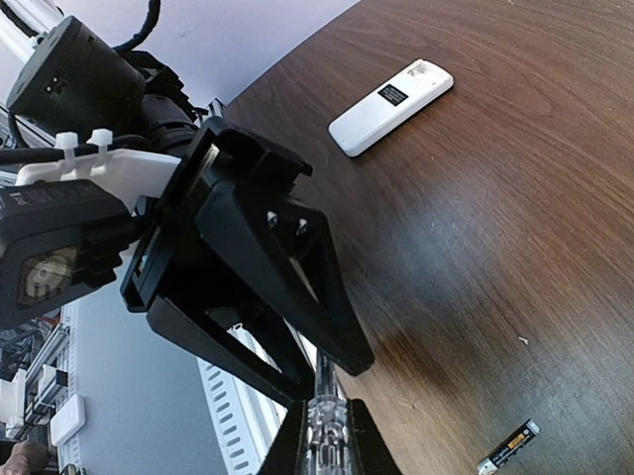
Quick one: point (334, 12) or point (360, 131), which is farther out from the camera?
point (334, 12)

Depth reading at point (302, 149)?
370 mm

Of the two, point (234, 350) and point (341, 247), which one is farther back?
point (341, 247)

